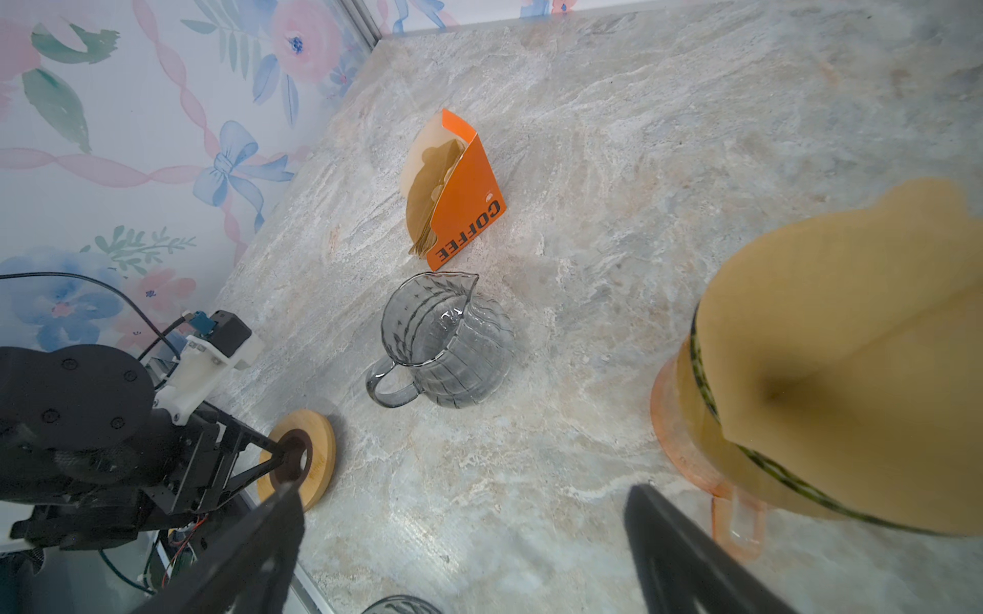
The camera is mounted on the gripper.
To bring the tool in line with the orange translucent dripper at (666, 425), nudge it right.
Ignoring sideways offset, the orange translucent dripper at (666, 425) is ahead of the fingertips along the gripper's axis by 11.0 cm.
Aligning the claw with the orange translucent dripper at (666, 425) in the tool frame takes 13.8 cm to the right and 8.4 cm down.
